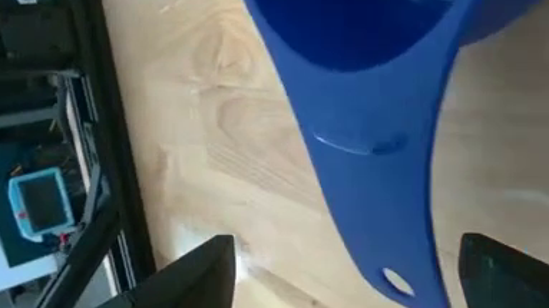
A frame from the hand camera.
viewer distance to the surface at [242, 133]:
22.2cm
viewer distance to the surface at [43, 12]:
31.3cm
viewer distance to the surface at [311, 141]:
11.2cm
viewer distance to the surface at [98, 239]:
35.6cm
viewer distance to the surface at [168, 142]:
30.0cm
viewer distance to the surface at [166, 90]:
28.0cm
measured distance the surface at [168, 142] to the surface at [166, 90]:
3.6cm
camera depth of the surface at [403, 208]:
9.6cm
